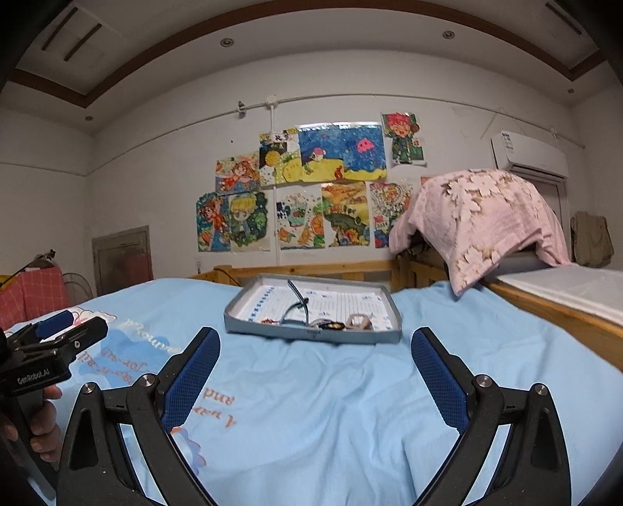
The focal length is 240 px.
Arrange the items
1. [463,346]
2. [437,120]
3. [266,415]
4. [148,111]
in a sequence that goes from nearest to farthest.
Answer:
[266,415] → [463,346] → [437,120] → [148,111]

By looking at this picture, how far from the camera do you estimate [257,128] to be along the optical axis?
132.2 centimetres

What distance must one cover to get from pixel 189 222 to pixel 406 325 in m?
1.466

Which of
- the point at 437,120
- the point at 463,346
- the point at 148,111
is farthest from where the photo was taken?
the point at 148,111

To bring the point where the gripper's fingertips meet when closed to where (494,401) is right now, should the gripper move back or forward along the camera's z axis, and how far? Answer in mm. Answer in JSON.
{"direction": "back", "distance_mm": 80}

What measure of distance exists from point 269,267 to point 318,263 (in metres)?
0.282

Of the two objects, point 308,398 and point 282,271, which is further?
point 282,271

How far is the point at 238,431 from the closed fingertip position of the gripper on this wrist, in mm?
178

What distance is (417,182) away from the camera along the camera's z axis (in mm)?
1255

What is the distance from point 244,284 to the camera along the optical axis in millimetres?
1384

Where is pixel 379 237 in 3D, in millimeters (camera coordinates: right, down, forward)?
(369, -145, 1313)

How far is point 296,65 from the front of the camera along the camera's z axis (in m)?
1.243

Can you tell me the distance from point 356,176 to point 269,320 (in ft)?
3.518

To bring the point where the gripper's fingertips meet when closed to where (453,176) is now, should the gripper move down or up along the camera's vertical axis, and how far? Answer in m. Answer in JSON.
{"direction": "up", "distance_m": 0.316}

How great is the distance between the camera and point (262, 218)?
137.3 centimetres

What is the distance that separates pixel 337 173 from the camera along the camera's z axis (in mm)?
1300

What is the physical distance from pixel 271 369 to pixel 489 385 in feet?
1.154

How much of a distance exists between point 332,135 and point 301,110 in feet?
0.887

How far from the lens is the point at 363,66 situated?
1.198 metres

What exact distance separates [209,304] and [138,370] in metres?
0.256

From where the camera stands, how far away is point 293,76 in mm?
1256

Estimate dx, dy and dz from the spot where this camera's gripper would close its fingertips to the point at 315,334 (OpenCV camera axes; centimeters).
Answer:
(0.4, 9.3, 29.3)

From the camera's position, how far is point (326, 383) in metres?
0.298

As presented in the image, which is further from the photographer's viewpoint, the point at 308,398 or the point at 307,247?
the point at 307,247

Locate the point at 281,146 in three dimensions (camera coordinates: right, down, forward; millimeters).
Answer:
(-190, -698, 1318)

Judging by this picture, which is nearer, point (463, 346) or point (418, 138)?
point (463, 346)

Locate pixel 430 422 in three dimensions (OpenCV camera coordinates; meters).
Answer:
(0.114, 0.156, 0.175)
